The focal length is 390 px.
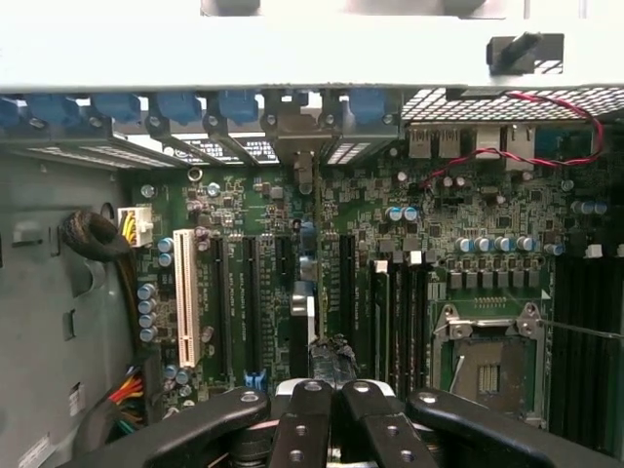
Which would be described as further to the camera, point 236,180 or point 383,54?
point 236,180

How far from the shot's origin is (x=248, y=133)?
0.460ft

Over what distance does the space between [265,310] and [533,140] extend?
0.190 metres

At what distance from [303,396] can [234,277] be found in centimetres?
15.3

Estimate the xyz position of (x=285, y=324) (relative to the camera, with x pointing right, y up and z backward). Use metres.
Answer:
(-0.017, -0.056, -0.252)

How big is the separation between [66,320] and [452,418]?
182 millimetres

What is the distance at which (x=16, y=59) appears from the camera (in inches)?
3.60

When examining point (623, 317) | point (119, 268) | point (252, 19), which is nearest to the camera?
point (252, 19)

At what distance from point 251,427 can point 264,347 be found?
162mm

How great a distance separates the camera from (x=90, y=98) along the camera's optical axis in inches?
5.17

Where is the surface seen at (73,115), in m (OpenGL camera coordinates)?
(-0.079, 0.041, -0.126)

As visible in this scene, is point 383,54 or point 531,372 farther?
point 531,372

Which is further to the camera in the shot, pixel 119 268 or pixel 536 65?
pixel 119 268

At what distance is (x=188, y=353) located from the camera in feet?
0.786

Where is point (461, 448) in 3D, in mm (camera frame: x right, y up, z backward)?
(37, -52, -93)

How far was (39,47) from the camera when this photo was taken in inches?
3.59

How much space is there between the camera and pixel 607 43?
0.096m

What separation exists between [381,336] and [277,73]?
191mm

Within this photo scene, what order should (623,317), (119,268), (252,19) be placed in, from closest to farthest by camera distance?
(252,19), (119,268), (623,317)

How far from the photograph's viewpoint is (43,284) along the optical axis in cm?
17.1

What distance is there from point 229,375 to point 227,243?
0.290ft

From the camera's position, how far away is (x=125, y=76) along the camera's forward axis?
9.3 centimetres

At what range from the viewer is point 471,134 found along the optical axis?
22.3 cm
